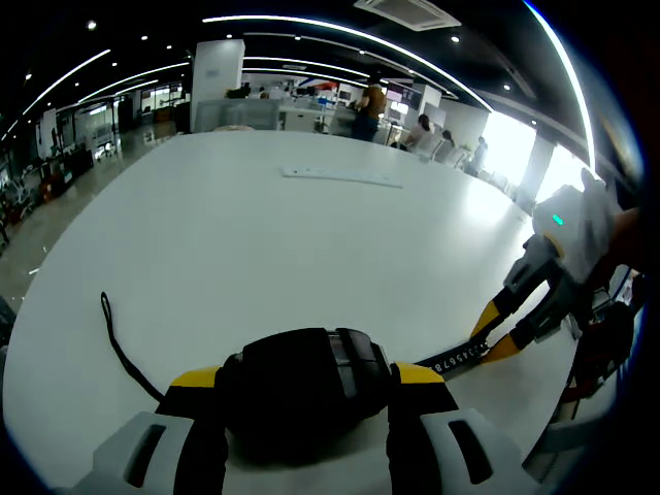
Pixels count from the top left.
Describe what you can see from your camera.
I'm looking across a white tabletop in an open-plan office with a dark ceiling, bright strip lights and several people in the background. Close to me, my gripper's jaws are on either side of a chunky black object with a dark cord, and a second gripper with yellow and black jaws is at the right, by a black strip with white numbers. A thin, pale strip lies farther back on the table.
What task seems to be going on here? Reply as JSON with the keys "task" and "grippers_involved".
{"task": "pulling out or handling the strip of a tape measure", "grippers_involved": 2}
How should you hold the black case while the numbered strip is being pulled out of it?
Grip it firmly by its sides so it stays still, and keep the jaws clear of the strip.
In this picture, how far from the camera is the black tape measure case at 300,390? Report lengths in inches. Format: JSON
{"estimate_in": 2.8}
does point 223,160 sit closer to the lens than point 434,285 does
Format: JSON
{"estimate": false}
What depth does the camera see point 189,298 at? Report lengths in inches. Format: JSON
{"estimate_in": 7.0}
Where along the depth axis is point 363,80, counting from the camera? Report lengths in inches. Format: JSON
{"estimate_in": 176.6}
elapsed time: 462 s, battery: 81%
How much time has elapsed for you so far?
So far, 462 seconds have elapsed.
